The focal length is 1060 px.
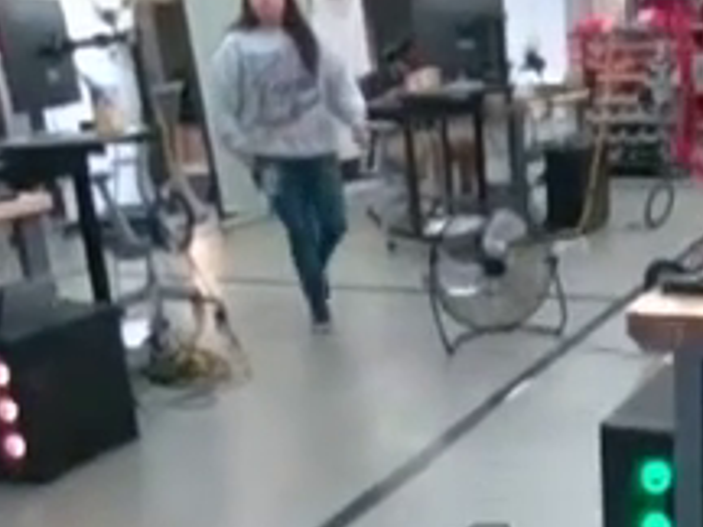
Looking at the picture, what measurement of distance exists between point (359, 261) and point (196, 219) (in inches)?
50.76

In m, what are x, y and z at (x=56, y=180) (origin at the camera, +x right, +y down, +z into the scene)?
(-1.132, -0.308, 4.500)

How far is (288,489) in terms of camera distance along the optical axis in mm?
3367

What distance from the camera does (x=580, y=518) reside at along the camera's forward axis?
2.88 m

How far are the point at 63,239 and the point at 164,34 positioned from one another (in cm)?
179.6

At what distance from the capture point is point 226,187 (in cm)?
674.9

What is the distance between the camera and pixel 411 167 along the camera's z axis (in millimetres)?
6164

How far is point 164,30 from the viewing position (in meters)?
6.17

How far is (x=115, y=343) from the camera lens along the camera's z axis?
152.62 inches

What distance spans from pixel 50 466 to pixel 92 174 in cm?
148.8

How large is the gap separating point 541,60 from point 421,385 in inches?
102.63

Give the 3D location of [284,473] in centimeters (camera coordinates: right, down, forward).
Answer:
(-21.1, 69.0, 349.3)

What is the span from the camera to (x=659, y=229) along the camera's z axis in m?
6.23

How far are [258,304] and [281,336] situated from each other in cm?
51.8

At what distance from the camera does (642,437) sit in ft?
6.86

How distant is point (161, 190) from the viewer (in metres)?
5.32

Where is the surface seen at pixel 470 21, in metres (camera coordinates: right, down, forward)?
(0.685, -1.342, 6.075)
